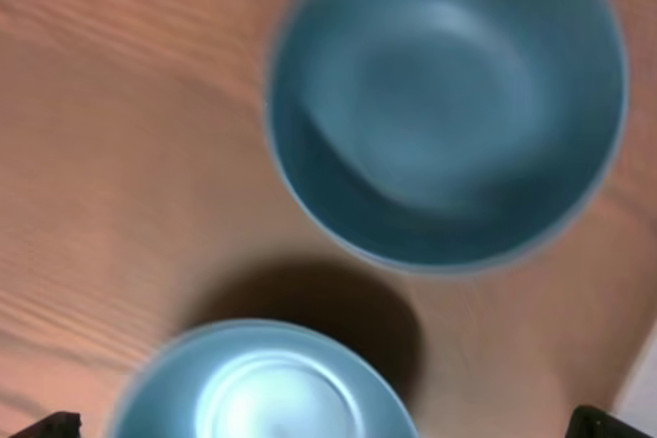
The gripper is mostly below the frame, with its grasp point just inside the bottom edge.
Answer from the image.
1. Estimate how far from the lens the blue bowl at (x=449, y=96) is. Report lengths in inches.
Around 11.6 inches
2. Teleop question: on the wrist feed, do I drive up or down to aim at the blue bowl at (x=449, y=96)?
Up
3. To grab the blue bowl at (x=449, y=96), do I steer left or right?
Right
